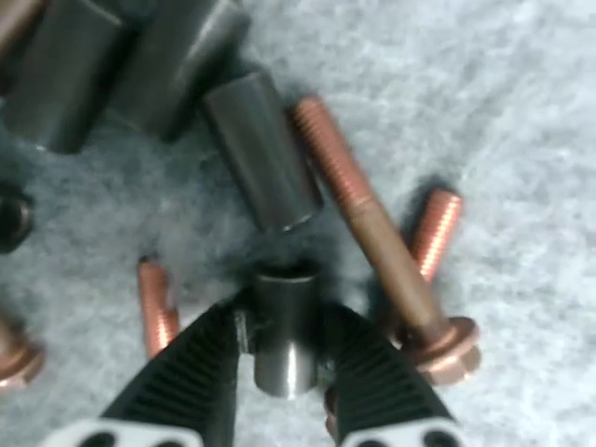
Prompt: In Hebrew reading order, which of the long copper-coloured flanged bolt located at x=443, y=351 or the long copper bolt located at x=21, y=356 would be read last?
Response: The long copper bolt.

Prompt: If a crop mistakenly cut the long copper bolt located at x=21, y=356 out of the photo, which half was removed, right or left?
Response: Left.

